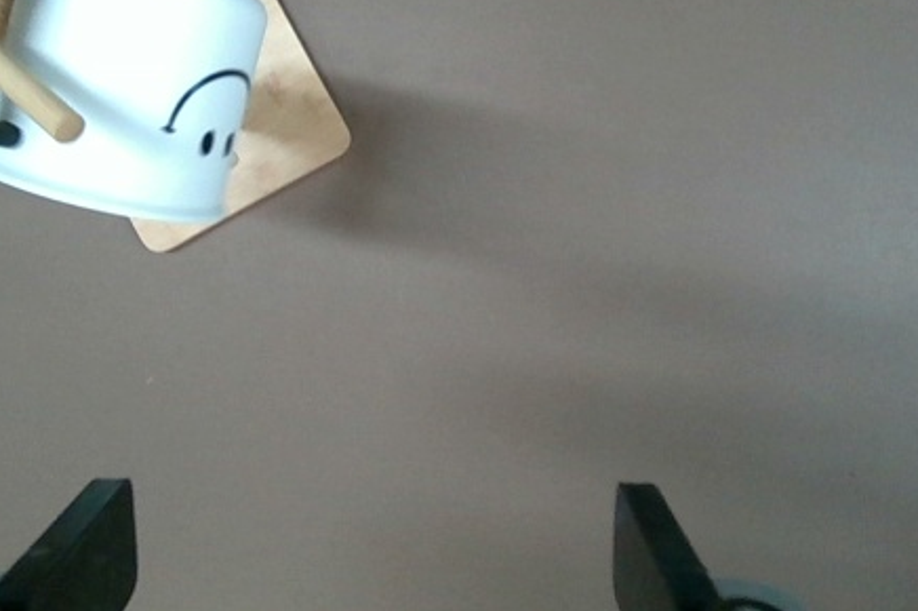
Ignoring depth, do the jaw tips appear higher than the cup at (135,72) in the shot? no
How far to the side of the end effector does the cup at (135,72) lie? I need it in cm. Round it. left 9
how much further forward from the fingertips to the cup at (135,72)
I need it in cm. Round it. 12
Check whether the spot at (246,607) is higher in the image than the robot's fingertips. no
